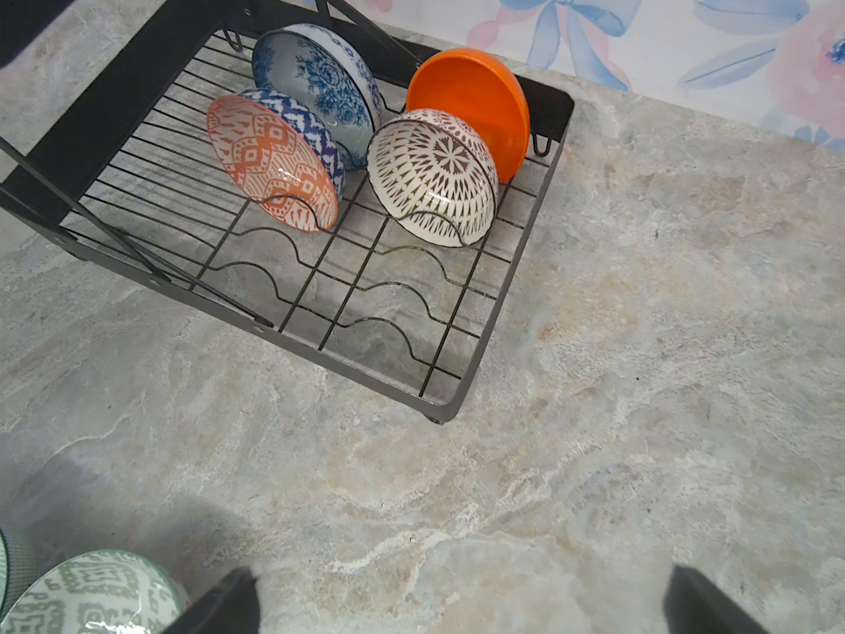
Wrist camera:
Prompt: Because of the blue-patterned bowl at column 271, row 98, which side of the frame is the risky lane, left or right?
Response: Left.

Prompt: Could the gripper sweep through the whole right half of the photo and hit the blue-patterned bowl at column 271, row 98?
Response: No.

